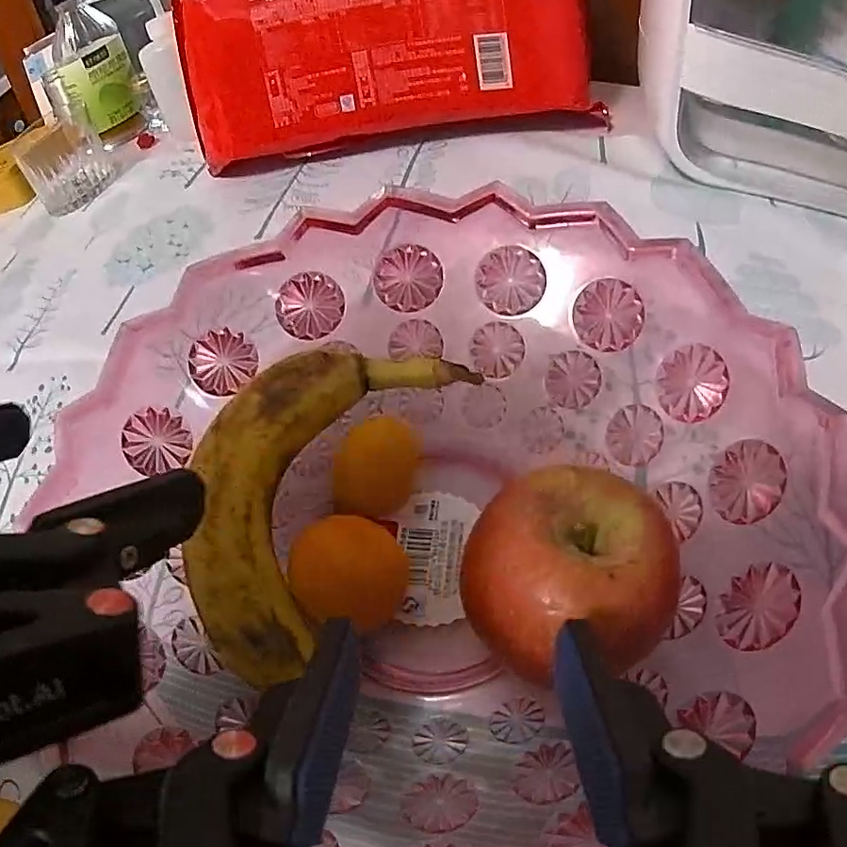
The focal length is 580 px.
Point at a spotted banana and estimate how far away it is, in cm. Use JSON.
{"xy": [236, 514], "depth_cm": 17.9}
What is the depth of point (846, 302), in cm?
26.6
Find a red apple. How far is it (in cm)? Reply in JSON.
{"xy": [571, 571], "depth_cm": 14.4}
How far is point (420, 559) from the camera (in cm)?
21.3
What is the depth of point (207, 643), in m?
0.180
